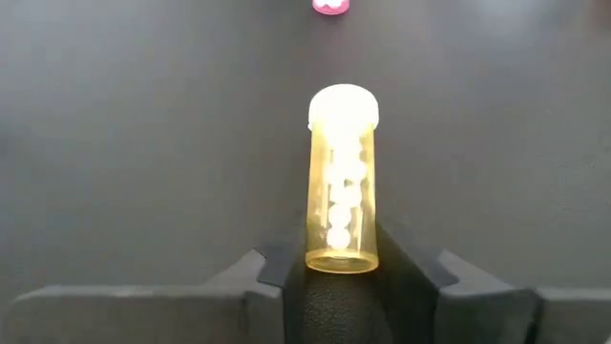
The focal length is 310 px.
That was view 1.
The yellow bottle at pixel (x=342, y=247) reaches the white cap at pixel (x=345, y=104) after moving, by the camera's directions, 0 cm to the right, 5 cm up and 2 cm forward.
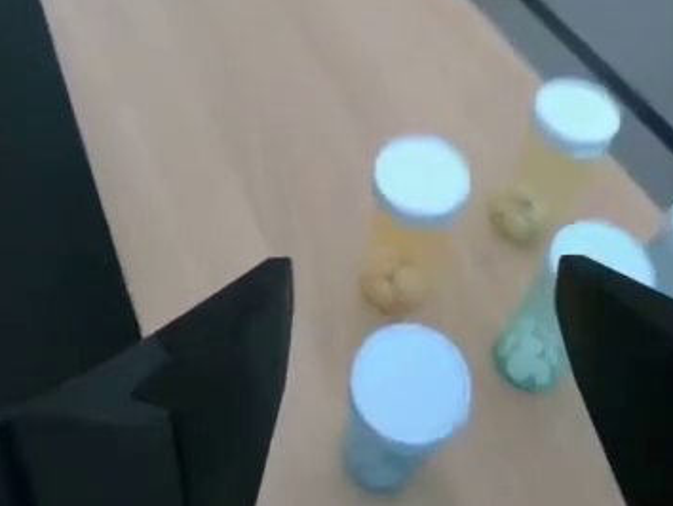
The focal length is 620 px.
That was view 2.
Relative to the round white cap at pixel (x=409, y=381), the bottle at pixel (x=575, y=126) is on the right in the image.
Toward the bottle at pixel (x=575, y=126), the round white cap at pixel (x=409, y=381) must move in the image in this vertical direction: up.
